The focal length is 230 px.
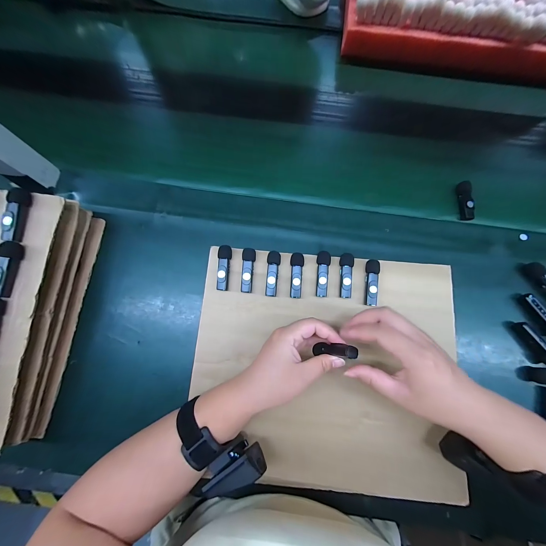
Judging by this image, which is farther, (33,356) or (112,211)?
(112,211)

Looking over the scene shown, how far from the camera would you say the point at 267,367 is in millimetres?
254

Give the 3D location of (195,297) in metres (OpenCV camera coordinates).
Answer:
(-0.113, 0.036, 0.337)

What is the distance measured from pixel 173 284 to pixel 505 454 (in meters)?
0.398

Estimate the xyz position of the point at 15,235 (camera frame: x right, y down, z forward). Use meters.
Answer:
(-0.300, -0.044, 0.270)

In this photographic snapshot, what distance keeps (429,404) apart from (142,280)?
37.2cm

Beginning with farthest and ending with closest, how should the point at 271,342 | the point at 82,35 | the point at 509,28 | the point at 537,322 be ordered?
1. the point at 82,35
2. the point at 509,28
3. the point at 537,322
4. the point at 271,342

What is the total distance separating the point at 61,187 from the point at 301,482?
1.775 feet

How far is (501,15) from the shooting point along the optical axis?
380 mm

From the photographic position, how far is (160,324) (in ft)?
1.074

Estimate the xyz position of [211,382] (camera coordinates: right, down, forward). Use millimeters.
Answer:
(-82, 146, 308)

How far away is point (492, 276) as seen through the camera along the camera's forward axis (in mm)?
345

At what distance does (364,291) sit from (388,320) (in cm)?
8.9

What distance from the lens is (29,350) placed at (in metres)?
0.268

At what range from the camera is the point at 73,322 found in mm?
324

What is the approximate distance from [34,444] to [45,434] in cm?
1.2

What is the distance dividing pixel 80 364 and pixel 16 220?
0.196 metres

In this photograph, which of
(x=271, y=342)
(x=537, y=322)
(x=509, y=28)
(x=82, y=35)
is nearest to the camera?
(x=271, y=342)

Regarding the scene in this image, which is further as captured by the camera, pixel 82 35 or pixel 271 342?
pixel 82 35

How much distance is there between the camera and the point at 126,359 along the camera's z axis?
314mm

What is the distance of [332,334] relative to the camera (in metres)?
0.262

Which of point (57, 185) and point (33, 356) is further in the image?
point (57, 185)

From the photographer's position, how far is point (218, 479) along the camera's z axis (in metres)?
0.247
